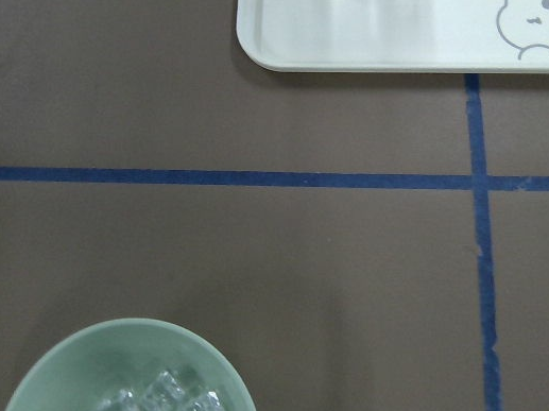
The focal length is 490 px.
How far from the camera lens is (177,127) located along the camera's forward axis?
34.4 centimetres

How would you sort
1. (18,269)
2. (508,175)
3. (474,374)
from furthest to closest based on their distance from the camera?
(18,269) → (508,175) → (474,374)

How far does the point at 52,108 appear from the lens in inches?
14.04

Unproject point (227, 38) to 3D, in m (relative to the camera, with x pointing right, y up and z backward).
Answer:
(-0.034, 0.120, -0.354)

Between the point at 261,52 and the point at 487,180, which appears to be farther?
the point at 261,52

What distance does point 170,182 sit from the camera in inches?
13.24

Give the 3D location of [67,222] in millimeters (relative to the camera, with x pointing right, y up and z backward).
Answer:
(-138, -11, -337)

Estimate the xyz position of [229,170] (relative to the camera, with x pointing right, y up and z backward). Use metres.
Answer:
(-0.030, 0.024, -0.333)

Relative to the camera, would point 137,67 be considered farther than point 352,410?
Yes

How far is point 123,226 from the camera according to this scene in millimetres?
333

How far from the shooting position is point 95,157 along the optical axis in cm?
34.5

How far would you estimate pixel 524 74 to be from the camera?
0.325 meters

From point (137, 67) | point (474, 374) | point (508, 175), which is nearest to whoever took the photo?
point (474, 374)

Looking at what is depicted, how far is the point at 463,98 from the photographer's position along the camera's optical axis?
1.071 ft

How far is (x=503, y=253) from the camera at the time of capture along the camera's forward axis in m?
0.303

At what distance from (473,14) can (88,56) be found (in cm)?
27.8

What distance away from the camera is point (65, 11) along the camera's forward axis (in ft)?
1.224

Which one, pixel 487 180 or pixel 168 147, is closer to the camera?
pixel 487 180

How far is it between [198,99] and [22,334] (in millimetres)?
191

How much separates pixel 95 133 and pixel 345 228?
0.186 metres

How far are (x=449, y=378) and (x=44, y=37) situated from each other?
1.201 feet

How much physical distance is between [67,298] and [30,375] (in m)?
0.065

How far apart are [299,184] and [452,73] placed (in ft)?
0.431
